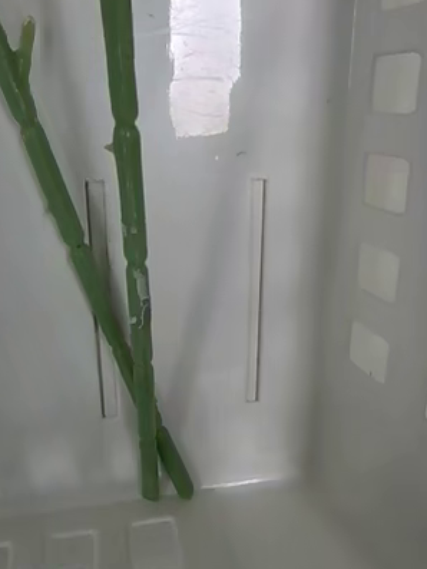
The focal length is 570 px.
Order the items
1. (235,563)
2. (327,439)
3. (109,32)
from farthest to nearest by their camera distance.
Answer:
1. (327,439)
2. (235,563)
3. (109,32)

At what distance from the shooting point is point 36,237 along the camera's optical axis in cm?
15.9

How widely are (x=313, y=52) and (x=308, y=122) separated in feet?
0.062

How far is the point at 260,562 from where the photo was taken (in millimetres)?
168

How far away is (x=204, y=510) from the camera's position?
7.33 inches

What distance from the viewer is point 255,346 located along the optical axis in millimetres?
183

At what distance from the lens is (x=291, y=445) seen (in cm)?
19.6

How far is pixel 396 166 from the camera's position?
147 mm

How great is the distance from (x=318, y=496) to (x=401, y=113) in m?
0.128

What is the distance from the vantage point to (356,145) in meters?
0.162

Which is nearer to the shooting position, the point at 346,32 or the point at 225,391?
the point at 346,32

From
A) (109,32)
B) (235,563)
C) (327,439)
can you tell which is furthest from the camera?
(327,439)

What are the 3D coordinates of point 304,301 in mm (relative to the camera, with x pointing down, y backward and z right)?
(6, -181, 30)

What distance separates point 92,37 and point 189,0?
2.7cm

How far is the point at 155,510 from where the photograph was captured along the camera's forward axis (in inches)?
7.30

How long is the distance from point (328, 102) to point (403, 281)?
2.25 inches

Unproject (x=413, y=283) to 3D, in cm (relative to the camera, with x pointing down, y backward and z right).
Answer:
(0.0, -14.4, 5.2)

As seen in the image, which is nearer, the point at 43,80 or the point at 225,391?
the point at 43,80

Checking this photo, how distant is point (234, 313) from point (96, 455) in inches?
2.53

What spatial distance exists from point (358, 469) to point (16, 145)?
13.9cm

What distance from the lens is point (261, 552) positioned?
0.561 ft

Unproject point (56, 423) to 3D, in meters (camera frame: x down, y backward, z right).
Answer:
(0.043, -0.175, -0.049)

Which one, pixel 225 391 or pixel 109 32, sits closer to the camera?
pixel 109 32
